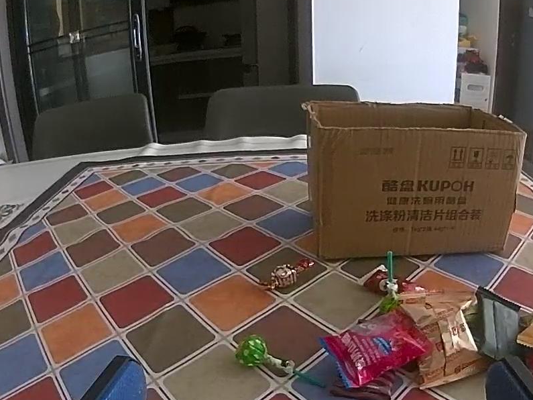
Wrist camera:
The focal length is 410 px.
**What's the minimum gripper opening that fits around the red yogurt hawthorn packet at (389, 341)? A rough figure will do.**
~4 centimeters

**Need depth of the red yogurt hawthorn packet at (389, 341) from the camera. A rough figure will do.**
~30 centimeters

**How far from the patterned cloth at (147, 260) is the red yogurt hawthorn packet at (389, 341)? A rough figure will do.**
~32 centimeters

